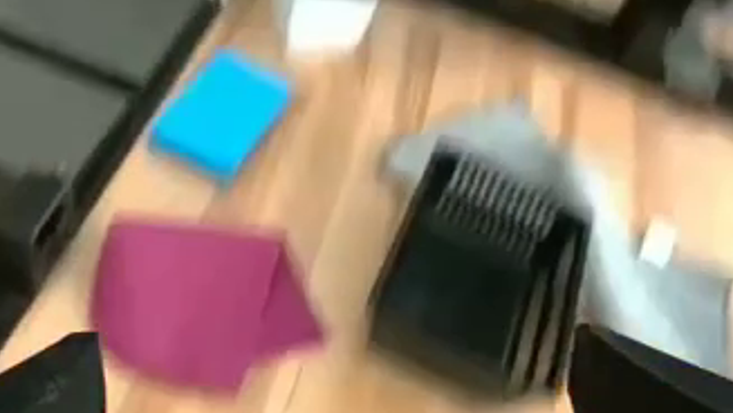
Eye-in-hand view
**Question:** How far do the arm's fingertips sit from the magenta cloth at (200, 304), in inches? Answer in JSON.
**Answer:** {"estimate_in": 12.3}

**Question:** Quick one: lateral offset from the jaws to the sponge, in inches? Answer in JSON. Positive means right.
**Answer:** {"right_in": -2.1}

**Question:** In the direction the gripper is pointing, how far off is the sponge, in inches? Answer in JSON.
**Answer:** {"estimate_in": 16.3}

